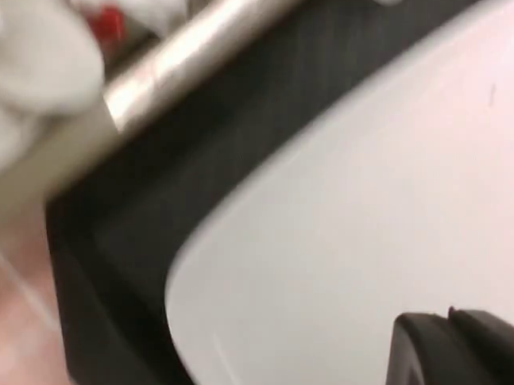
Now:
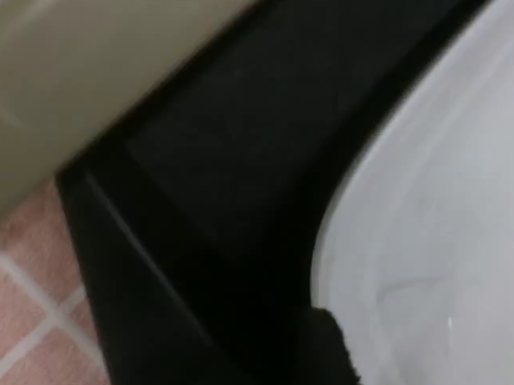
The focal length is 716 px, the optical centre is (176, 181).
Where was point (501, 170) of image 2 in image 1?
[299, 241]
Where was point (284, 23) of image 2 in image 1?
[177, 159]
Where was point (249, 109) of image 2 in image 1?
[157, 201]
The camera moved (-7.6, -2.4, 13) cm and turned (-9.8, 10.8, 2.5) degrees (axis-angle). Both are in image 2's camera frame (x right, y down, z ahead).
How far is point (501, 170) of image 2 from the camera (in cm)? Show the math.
Match in image 1: (299, 241)
Lens distortion: small
Without the rotation = (299, 241) rotated by (9.8, -10.8, -2.5) degrees = (162, 116)
Parallax in x = 162 - 501 = -339 px
Pixels from centre = 162 - 176 = -14 px
Depth = (focal length * move right - pixels from centre * move ahead) / parallax = (716 * (-7.6) - (-14) * 13) / (-339) = (-5441.6 - (-182)) / (-339) = -5259.6 / (-339) = 15.5 cm
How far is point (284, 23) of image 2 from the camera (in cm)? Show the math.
Match in image 1: (177, 159)
Lens distortion: small
Without the rotation = (177, 159) rotated by (9.8, -10.8, -2.5) degrees = (35, 36)
Parallax in x = 35 - 284 = -249 px
Pixels from centre = 35 - 176 = -141 px
Depth = (focal length * move right - pixels from centre * move ahead) / parallax = (716 * (-7.6) - (-141) * 13) / (-249) = (-5441.6 - (-1833)) / (-249) = -3608.6 / (-249) = 14.5 cm
